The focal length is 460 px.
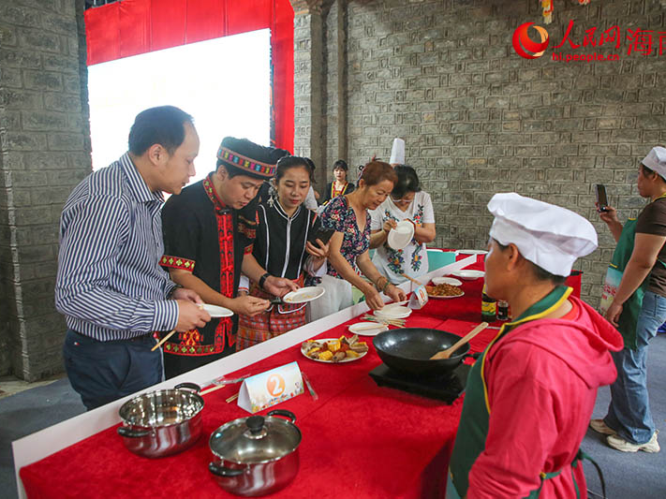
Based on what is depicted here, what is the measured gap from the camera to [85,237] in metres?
1.33

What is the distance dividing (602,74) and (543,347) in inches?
199

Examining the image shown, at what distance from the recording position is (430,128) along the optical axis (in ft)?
19.1

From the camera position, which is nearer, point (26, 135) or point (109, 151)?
point (26, 135)

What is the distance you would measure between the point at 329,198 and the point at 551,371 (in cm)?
543

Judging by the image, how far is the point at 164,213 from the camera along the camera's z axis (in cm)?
187

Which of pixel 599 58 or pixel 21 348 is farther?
pixel 599 58

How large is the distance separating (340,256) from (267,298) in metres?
0.49

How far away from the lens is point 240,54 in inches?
255

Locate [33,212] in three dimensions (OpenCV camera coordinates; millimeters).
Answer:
(-2207, -269, 3393)

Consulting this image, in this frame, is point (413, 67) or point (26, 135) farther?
point (413, 67)

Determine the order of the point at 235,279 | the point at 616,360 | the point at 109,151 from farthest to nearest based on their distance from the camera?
the point at 109,151 > the point at 616,360 > the point at 235,279

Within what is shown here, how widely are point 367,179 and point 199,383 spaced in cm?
153

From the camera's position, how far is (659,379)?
3.58 metres

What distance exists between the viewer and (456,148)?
571 centimetres

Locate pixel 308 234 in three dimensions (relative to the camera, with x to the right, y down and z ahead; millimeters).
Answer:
(-126, -78, 2390)

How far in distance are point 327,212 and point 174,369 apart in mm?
1271

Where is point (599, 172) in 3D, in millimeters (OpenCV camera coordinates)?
(2872, -827, 4992)

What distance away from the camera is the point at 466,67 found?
550 centimetres

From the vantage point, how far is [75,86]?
11.6 ft

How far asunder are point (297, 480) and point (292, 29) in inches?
247

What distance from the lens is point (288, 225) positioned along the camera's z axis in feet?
7.60

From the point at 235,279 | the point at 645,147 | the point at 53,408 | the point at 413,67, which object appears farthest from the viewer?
the point at 413,67
